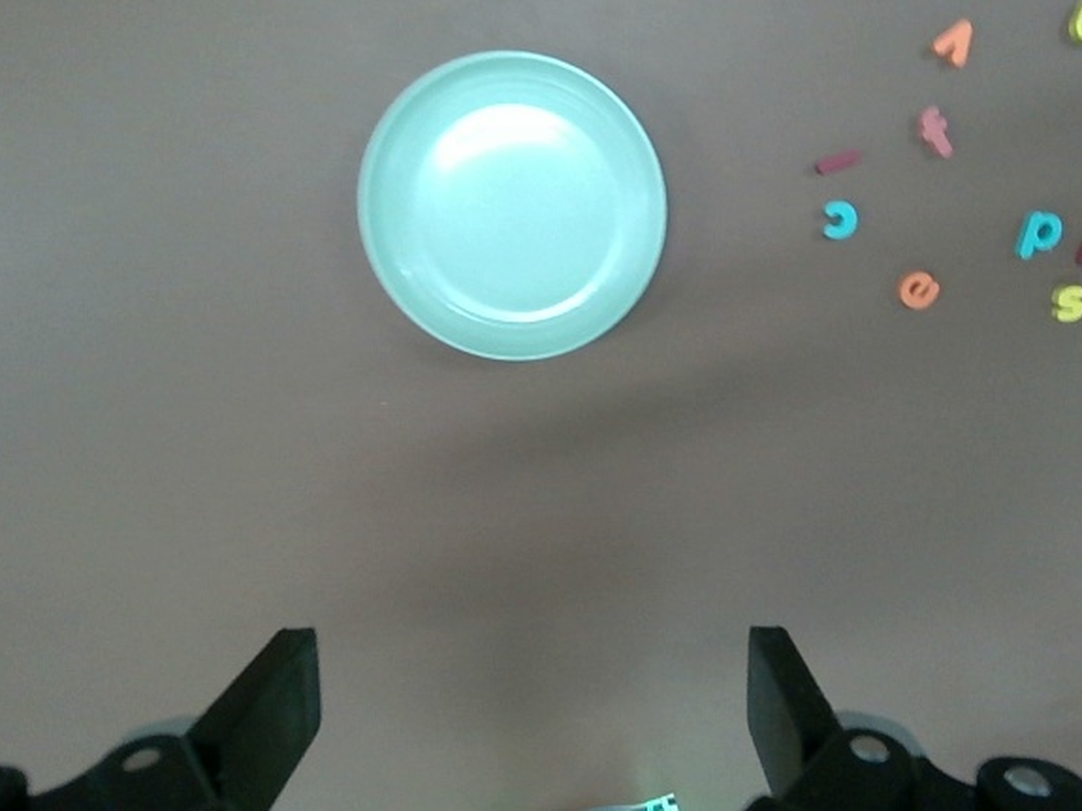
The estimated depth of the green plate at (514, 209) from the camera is 491 mm.
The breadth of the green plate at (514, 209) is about 198 mm.
